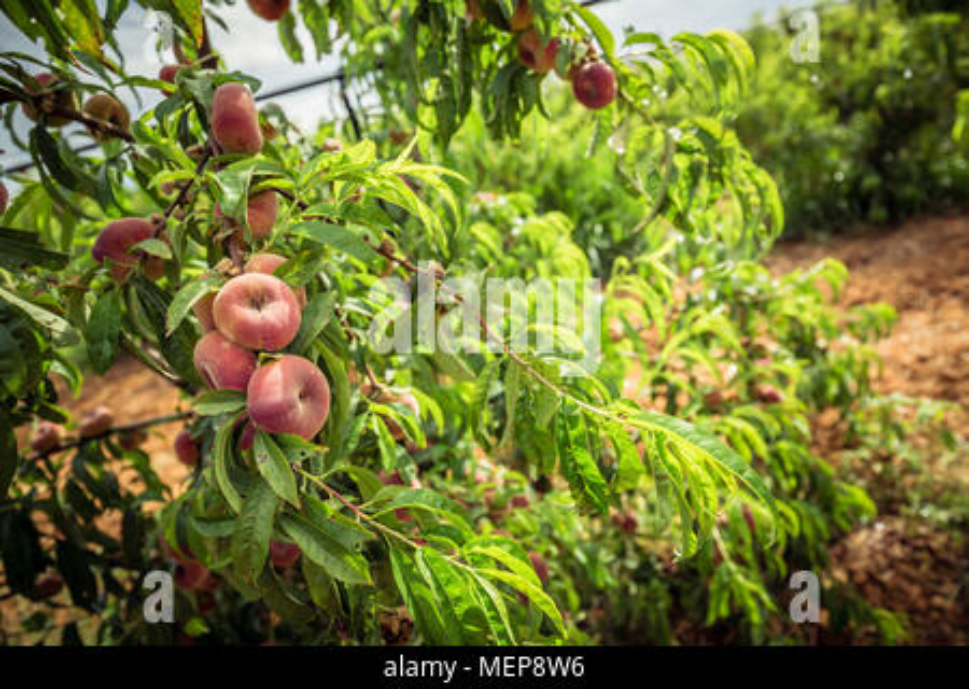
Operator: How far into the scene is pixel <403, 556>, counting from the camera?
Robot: 22.5 in.
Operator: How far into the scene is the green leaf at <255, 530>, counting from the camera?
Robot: 20.6 in.
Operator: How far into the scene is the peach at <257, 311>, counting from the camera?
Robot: 20.8 in.
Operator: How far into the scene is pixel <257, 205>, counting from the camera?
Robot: 24.9 in.
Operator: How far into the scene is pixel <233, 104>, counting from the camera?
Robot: 25.0 in.
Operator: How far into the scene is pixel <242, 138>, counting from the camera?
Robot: 25.4 in.
